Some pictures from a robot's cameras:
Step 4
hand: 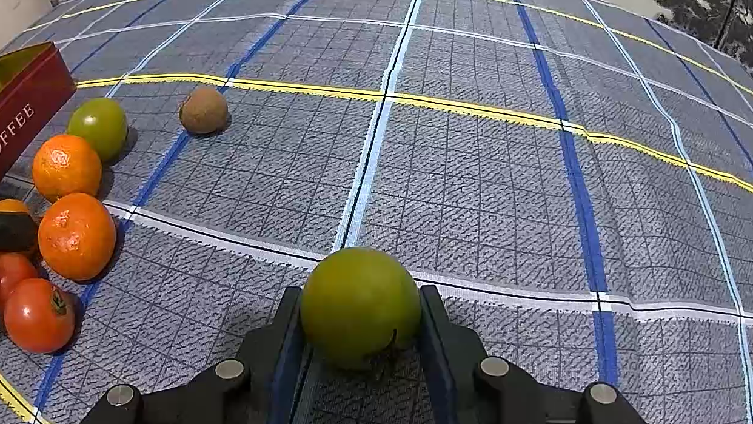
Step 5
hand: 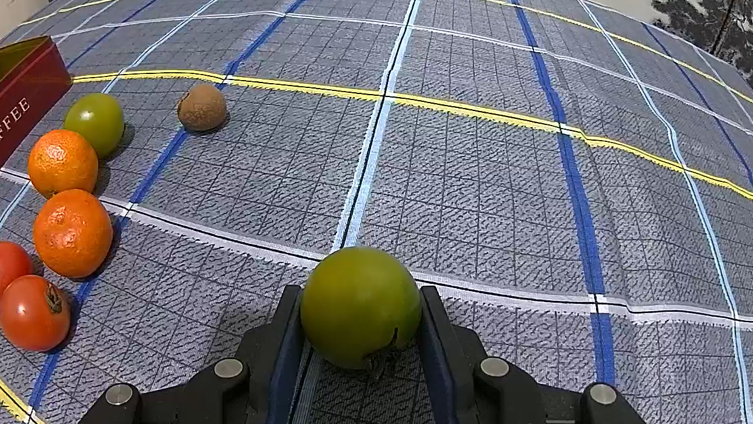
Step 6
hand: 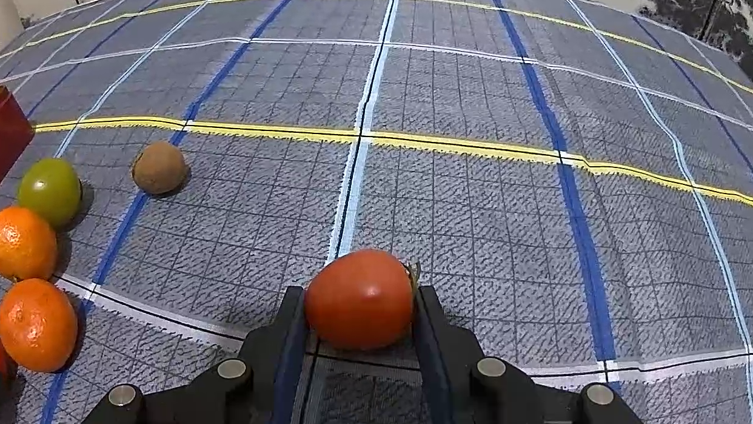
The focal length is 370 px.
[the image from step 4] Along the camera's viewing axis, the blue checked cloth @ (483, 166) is 17.1 centimetres out.
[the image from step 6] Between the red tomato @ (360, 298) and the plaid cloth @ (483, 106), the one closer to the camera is the red tomato.
